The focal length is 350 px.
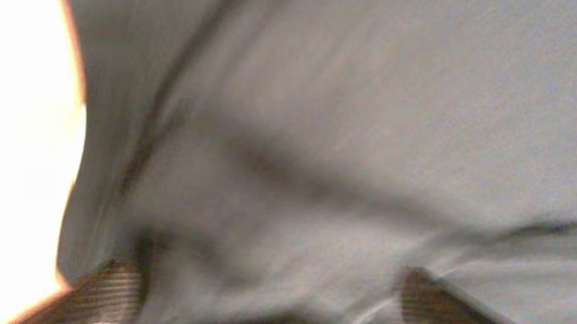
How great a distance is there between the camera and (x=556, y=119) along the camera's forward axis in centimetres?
19.7

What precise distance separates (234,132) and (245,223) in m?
0.05

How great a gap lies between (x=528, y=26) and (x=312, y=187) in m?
0.13

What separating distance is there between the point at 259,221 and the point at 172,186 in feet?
0.17

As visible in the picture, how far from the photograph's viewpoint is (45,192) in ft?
0.56

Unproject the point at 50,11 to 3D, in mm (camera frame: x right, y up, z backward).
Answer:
(-99, 63, -139)

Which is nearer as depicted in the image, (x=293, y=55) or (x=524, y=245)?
(x=293, y=55)

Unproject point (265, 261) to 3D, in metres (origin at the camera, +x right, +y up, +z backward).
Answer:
(-0.014, -0.058, -0.207)

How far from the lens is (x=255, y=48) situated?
0.16 m

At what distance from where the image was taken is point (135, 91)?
15.6 cm

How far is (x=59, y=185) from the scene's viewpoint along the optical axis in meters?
0.17

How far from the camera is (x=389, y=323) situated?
0.24 m

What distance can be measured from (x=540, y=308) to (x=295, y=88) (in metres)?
0.24

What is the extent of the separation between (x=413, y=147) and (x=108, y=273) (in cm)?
15.7

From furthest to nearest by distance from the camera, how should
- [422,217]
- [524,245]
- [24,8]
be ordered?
1. [524,245]
2. [422,217]
3. [24,8]

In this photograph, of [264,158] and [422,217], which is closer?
[264,158]

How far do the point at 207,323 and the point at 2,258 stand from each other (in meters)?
0.12

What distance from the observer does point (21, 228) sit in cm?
17.6

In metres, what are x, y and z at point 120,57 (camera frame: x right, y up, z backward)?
(-0.074, 0.046, -0.149)

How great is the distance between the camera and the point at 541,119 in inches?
7.69

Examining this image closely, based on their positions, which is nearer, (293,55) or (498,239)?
(293,55)

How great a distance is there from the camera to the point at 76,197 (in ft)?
0.57

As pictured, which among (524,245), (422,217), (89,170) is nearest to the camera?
(89,170)
